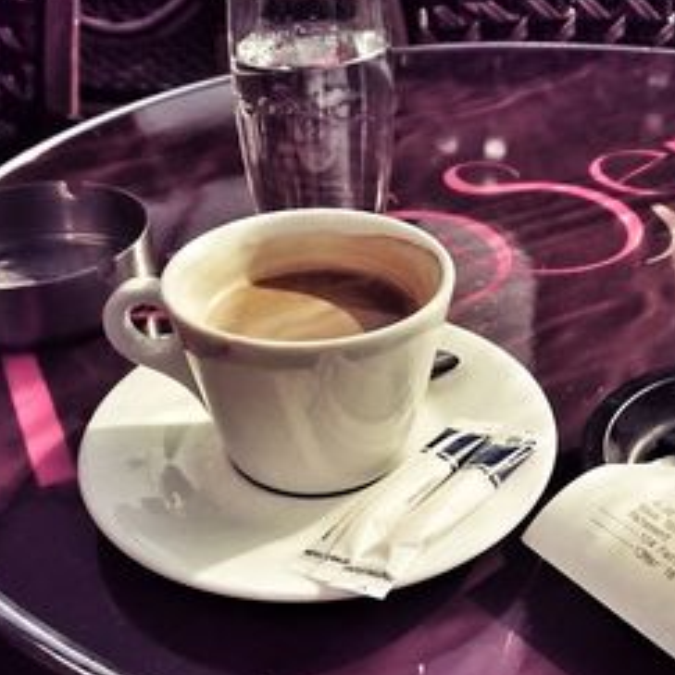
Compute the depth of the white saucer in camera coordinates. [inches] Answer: approx. 18.1 inches
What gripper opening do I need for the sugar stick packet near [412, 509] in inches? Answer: approx. 0.9 inches
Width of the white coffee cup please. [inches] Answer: approx. 3.4 inches
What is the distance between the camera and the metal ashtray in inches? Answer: approx. 24.3 inches
